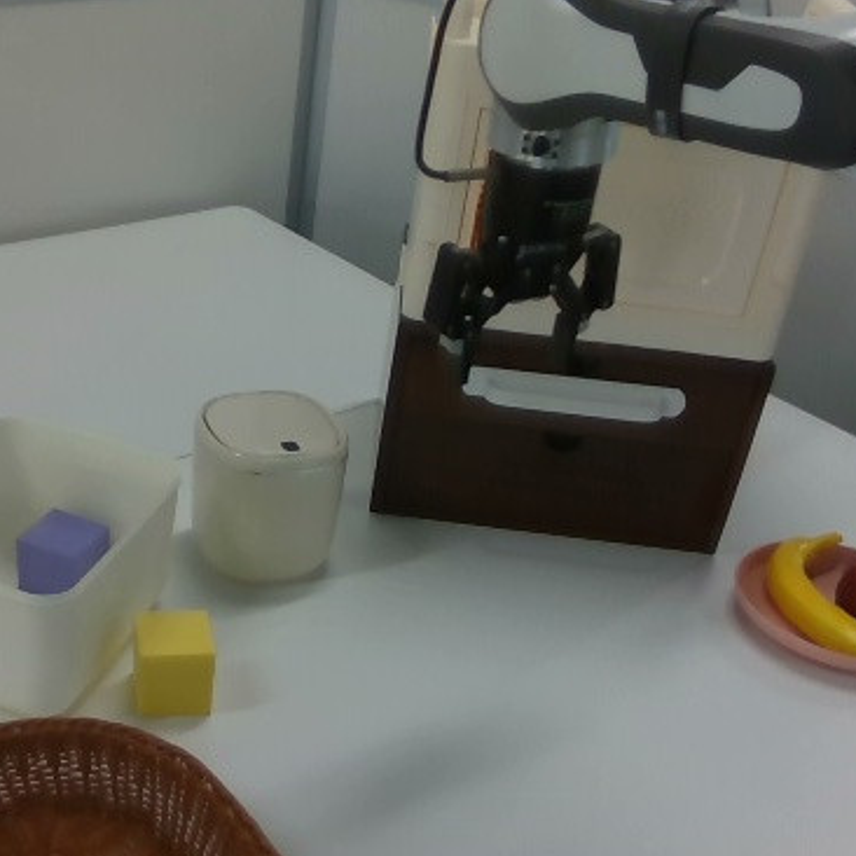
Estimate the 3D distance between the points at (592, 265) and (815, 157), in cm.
35.8
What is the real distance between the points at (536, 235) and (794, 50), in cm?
29.8
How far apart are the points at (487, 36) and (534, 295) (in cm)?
25.2
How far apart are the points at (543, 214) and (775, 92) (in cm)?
27.7
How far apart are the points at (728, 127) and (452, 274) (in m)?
0.290
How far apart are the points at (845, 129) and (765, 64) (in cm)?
5.1
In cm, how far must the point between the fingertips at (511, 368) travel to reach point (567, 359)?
4.4
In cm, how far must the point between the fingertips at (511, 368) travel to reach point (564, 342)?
4.6
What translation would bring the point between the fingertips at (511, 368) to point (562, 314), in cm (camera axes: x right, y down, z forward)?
3.9, -4.1, 0.2
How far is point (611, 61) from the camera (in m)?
0.754
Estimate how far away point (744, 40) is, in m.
0.697
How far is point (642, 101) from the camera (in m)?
0.749
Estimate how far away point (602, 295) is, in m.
1.051
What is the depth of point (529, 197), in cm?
95.9
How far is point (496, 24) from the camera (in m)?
0.797
